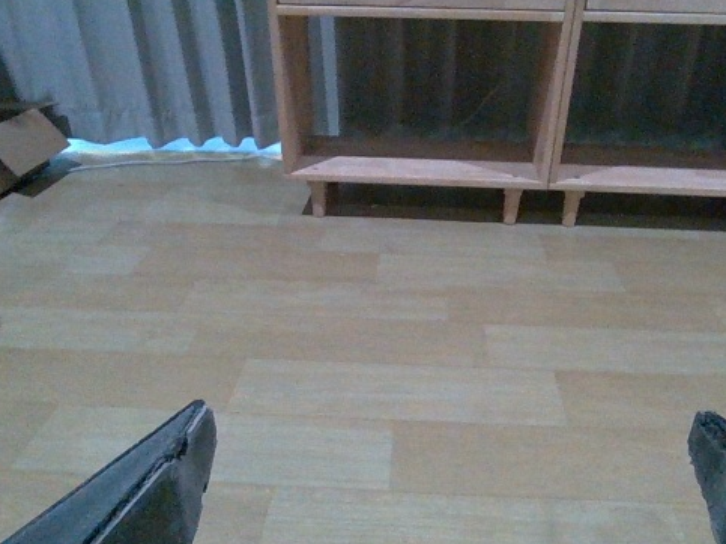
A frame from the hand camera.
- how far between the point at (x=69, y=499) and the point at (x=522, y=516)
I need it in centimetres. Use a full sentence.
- The direct distance between the point at (x=69, y=499) and the point at (x=522, y=516) works out to 71.9 cm.
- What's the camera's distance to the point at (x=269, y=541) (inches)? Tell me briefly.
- The depth of the point at (x=269, y=541) is 26.9 in.
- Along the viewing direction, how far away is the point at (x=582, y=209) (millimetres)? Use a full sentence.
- The range from the camera to the point at (x=582, y=209) is 1497 mm.
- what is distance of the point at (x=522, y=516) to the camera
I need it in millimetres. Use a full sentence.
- Relative to the camera, the point at (x=522, y=516) sits at a depth of 701 mm.
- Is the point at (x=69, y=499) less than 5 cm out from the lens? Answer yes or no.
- no
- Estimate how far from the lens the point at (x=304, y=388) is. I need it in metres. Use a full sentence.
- Looking through the camera, the point at (x=304, y=388) is about 0.912 m away.
